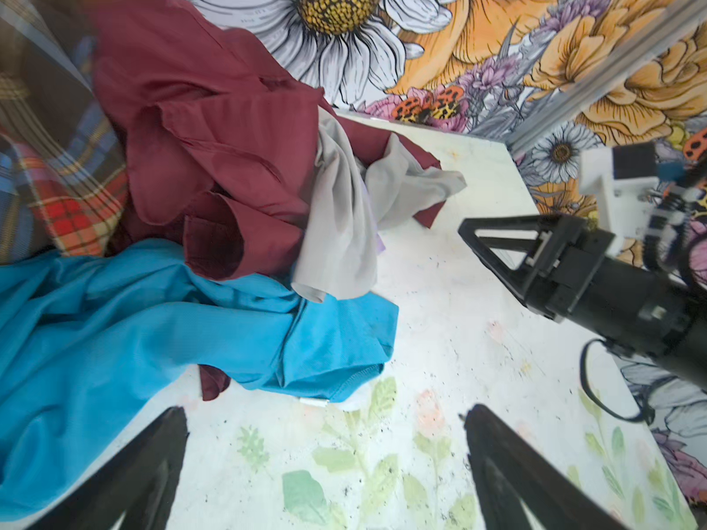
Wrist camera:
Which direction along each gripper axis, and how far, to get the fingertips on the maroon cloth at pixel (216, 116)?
left: 7.4 centimetres; up: 7.6 centimetres; forward: 16.1 centimetres
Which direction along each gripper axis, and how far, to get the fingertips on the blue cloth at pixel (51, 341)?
left: 17.9 centimetres; down: 4.6 centimetres; forward: 9.1 centimetres
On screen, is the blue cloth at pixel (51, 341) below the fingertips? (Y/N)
N
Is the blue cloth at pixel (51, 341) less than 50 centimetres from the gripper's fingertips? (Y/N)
Y
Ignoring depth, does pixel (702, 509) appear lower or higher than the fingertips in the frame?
lower
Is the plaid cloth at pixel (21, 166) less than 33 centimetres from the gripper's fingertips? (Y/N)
Y
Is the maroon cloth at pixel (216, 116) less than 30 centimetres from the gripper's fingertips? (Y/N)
Y
